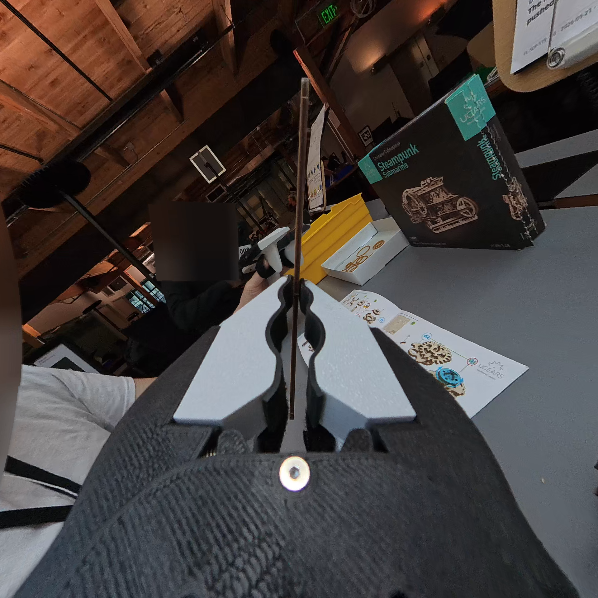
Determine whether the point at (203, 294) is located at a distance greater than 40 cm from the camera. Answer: Yes.
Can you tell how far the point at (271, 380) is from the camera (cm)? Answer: 7.4 cm.
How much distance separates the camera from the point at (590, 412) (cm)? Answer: 14.0 cm.
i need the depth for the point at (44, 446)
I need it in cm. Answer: 30.3 cm.
